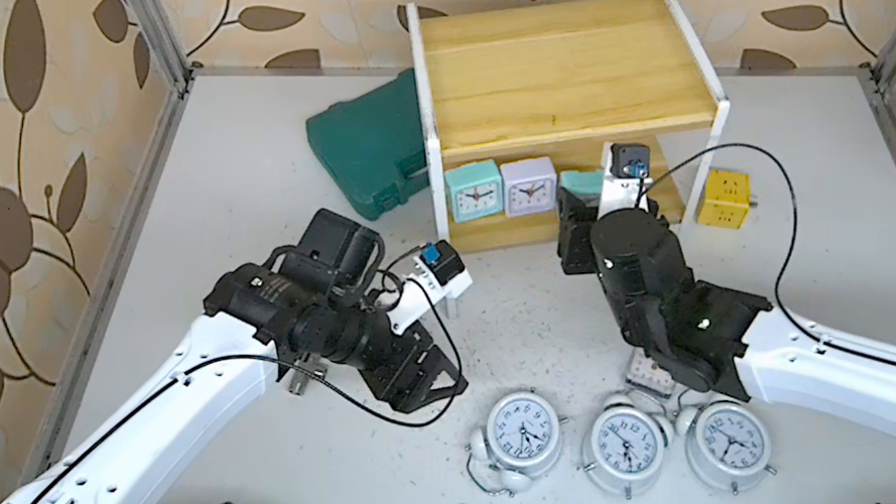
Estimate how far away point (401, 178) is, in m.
1.033
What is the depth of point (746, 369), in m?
0.566
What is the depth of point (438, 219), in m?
0.773
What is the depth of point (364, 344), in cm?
66.5
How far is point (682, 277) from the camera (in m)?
0.623
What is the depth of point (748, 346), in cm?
57.0
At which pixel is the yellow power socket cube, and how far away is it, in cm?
(727, 201), 100.2 cm
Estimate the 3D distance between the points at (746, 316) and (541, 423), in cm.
32.2
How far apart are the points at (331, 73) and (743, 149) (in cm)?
79.5
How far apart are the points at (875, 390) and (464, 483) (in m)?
0.483
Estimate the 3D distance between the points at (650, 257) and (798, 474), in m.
0.415
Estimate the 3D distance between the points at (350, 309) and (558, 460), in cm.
34.6
